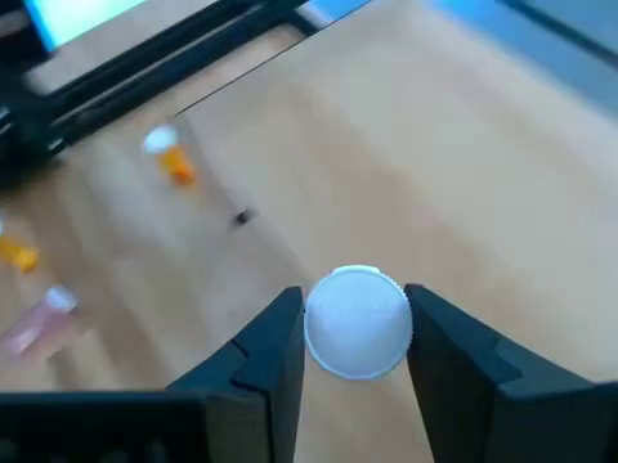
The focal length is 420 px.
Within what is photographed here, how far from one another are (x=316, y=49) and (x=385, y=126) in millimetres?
88

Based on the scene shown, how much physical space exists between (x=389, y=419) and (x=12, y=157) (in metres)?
0.47

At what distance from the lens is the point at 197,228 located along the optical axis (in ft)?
1.35

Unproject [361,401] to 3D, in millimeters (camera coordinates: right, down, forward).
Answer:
(41, 132, 322)

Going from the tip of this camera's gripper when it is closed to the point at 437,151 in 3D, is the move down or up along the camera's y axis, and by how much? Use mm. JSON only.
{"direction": "up", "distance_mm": 66}

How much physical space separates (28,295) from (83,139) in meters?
0.19

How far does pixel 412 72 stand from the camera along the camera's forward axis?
0.909 feet

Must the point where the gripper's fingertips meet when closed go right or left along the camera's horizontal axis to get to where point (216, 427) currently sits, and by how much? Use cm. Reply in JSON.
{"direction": "left", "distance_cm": 2.2}

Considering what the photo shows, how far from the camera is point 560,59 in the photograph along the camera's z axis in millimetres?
1532

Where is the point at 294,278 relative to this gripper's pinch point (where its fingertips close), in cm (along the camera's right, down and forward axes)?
(-2.6, 2.3, 26.7)

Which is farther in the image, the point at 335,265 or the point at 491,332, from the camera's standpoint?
the point at 335,265

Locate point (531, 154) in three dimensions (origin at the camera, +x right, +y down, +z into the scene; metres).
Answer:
(0.126, -0.043, 0.232)

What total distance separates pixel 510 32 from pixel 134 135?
167.0cm

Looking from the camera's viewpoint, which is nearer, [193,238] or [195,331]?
[195,331]

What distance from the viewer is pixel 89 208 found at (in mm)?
439

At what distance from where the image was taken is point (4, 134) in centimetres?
44.4

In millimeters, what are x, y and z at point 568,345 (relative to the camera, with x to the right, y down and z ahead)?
(117, 51, 184)

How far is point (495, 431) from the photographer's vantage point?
0.06 m

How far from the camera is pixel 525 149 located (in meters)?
0.23

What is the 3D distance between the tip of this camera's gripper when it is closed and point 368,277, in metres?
0.01

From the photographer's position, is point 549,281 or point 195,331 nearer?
point 549,281

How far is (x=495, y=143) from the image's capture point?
0.24 meters

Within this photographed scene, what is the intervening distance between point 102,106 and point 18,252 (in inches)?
7.47

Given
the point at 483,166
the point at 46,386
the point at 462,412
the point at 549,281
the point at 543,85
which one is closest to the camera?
the point at 462,412

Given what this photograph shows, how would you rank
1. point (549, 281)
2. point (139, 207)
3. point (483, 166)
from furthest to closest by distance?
point (139, 207)
point (483, 166)
point (549, 281)

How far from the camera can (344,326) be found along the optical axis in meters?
0.09

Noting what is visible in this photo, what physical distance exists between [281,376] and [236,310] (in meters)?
0.31
